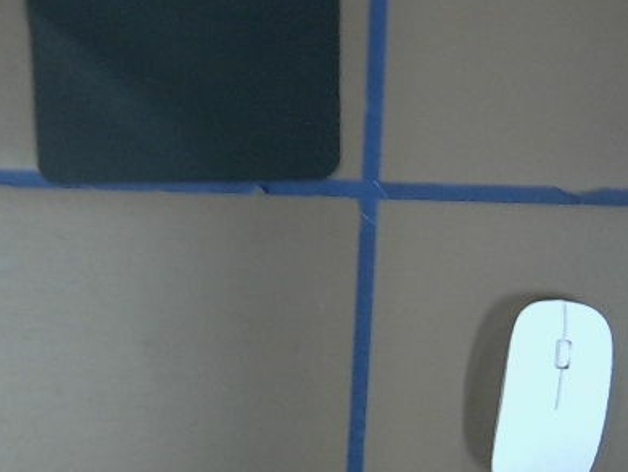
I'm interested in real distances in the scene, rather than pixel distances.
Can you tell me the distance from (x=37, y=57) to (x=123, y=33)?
0.048m

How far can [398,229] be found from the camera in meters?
0.413

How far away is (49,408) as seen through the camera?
1.421 ft

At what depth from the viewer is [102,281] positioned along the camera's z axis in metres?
0.422

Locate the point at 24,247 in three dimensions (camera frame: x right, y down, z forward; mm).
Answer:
(-161, 6, 420)

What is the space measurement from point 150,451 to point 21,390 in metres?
0.082

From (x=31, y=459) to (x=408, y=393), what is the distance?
0.224m

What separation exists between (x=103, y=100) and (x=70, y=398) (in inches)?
6.71

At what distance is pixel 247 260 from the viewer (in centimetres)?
41.8

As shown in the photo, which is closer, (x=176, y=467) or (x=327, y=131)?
(x=327, y=131)

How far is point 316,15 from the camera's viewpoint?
0.396 meters

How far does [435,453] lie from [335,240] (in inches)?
5.45

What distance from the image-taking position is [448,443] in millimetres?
430

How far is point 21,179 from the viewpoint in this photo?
41.4 cm

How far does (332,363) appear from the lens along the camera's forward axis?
0.425 m

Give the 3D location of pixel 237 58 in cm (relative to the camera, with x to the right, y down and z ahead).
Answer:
(-4.0, -9.3, 39.9)

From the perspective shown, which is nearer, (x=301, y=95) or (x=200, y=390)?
(x=301, y=95)

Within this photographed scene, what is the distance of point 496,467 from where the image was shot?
41.2cm

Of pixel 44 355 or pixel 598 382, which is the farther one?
pixel 44 355

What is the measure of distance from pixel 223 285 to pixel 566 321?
0.190m

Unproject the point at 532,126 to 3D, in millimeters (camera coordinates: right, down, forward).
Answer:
(117, -59, 404)
